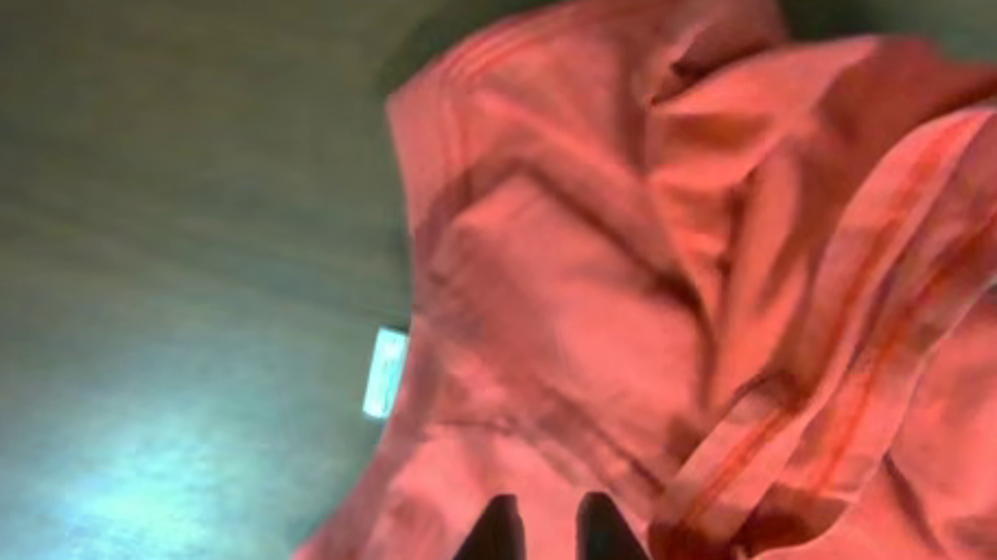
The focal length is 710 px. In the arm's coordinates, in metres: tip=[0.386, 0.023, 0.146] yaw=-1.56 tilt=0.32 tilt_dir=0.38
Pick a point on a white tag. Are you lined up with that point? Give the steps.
White tag: at (392, 342)
Where the gripper would land: (607, 311)
Error right in the image ~ -0.079 m
Error up in the image ~ -0.015 m
Image right, in the arm's axes = (cos(yaw), sin(yaw)) = (cos(-1.56), sin(-1.56)) = (0.011, -1.000)
Image up, in the arm's axes = (-sin(yaw), cos(yaw)) = (1.000, 0.011)
Move = error right * image right + error up * image up = -0.079 * (0.011, -1.000) + (-0.015) * (1.000, 0.011) = (-0.016, 0.079) m
New position = tip + move = (0.386, 0.023) + (-0.016, 0.079) = (0.370, 0.102) m
Distance to move = sqrt((-0.016)**2 + 0.079**2) = 0.081 m
Lined up (within 0.02 m)? 0.081 >= 0.02, so no
